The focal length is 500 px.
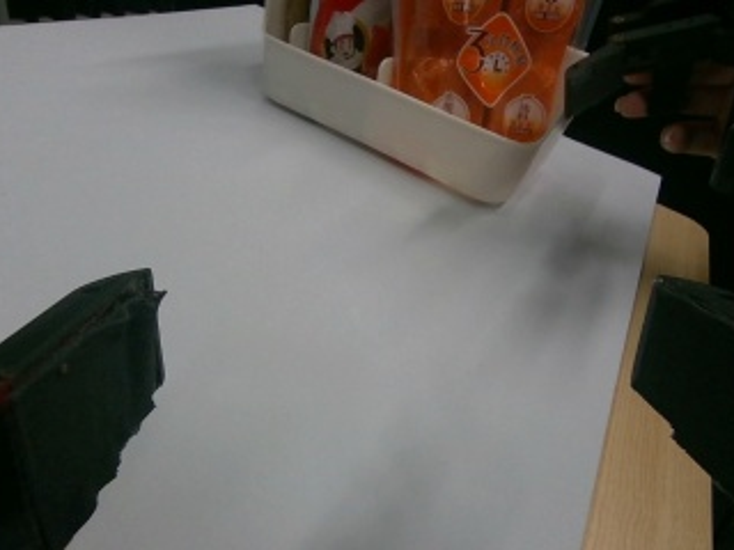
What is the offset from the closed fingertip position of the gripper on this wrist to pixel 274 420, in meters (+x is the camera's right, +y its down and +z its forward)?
(-0.040, 0.045, 0.066)

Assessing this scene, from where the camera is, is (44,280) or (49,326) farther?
(44,280)

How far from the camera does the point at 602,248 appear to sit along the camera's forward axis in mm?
347

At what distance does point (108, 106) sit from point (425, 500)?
313mm

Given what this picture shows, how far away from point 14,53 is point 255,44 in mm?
216

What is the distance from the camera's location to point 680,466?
0.214 m

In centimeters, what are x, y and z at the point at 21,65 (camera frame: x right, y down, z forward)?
(-24.3, -14.8, 34.0)

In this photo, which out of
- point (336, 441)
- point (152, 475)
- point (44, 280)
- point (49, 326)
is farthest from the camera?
point (44, 280)

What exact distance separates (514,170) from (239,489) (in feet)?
0.828

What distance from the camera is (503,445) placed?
19.8 cm

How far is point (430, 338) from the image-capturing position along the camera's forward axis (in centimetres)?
23.5

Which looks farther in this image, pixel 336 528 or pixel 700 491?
pixel 700 491

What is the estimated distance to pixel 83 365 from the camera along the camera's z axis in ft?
0.223

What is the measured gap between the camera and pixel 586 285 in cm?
30.5

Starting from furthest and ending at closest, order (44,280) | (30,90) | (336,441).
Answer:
(30,90)
(44,280)
(336,441)

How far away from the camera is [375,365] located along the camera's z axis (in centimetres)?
21.3

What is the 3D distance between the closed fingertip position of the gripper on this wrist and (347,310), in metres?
0.122

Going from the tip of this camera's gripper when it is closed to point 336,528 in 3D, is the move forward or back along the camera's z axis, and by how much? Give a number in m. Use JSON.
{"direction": "forward", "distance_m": 0.043}

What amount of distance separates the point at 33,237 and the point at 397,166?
0.234 metres

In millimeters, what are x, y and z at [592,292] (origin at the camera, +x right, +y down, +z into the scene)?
(135, 10, 301)

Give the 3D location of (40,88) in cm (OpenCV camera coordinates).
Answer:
(-21.8, -12.5, 32.3)

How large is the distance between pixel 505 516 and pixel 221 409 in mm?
107

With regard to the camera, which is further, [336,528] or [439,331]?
[439,331]

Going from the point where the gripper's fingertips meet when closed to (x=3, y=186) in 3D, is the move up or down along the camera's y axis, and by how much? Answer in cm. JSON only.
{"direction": "up", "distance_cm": 5.1}

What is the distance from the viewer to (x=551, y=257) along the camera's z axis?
0.320 metres

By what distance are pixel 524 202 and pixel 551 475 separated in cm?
22.5

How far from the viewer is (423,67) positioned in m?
0.326
